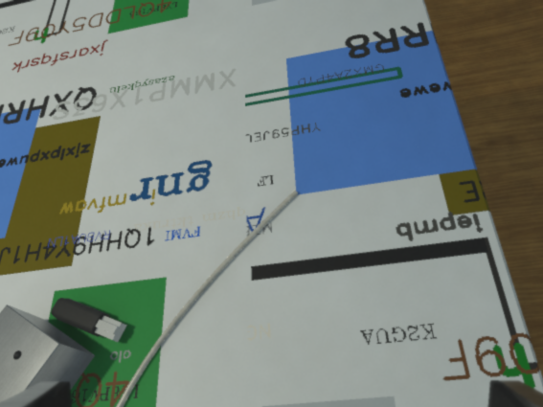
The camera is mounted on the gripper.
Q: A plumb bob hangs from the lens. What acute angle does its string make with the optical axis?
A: 33 deg
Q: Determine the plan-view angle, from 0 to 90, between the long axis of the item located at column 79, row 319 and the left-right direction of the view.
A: 23 deg
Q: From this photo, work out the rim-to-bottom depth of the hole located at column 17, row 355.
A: 5 mm
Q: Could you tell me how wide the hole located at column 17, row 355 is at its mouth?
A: 5 mm
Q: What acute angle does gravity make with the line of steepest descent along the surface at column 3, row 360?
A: 90 deg
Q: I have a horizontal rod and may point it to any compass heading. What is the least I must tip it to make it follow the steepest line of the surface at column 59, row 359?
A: 90 deg
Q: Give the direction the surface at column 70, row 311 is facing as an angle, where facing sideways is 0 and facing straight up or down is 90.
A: 90 deg
